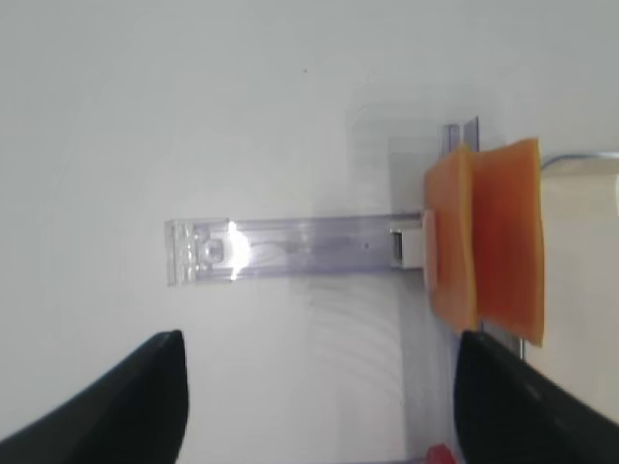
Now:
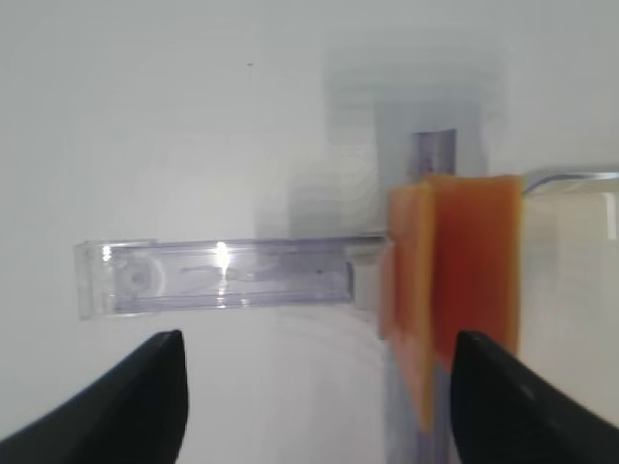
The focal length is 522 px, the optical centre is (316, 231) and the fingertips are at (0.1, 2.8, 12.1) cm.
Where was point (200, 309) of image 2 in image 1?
[266, 278]
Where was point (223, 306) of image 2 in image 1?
[287, 275]
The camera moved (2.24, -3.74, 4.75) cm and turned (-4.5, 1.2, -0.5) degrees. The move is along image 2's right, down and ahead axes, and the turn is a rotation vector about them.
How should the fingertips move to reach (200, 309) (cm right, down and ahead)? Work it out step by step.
Same point in image 1: (266, 278)
Lens distortion: small
With the camera's turn undone = (266, 278) rotated by (4.5, -1.2, 0.5) degrees = (255, 236)
Parallax in y = 236 - 309 = -73 px
Pixels from centre = 236 - 231 = 5 px
Depth = (focal length * move down - pixels from centre * move ahead) / parallax = (522 * (-3.74) - 5 * 4.75) / (-73) = (-1952.28 - 23.75) / (-73) = -1976.03 / (-73) = 27.1 cm
Right of the camera = (x - centre x) * depth / focal length = (200 - 316) * 27.1 / 522 = -6.0 cm
Down from the camera = (y - centre y) * depth / focal length = (309 - 231) * 27.1 / 522 = 4.0 cm
Offset = (right, down, depth) - fingertips = (-6.0, 4.0, 27.1) - (0.1, 2.8, 12.1) = (-6.1, 1.2, 15.0) cm
Would the fingertips close on that exact spot? no
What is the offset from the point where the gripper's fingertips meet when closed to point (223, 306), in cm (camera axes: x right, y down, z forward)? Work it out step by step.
Same point in image 1: (287, 275)
Lens distortion: small
With the camera's turn undone = (287, 275) rotated by (4.5, -1.2, 0.5) degrees = (276, 234)
Parallax in y = 234 - 306 = -72 px
Pixels from centre = 234 - 231 = 3 px
Depth = (focal length * move down - pixels from centre * move ahead) / parallax = (522 * (-3.74) - 3 * 4.75) / (-72) = (-1952.28 - 14.25) / (-72) = -1966.53 / (-72) = 27.3 cm
Right of the camera = (x - centre x) * depth / focal length = (223 - 316) * 27.3 / 522 = -4.9 cm
Down from the camera = (y - centre y) * depth / focal length = (306 - 231) * 27.3 / 522 = 3.9 cm
Offset = (right, down, depth) - fingertips = (-4.9, 3.9, 27.3) - (0.1, 2.8, 12.1) = (-5.0, 1.1, 15.2) cm
Would the fingertips close on that exact spot? no
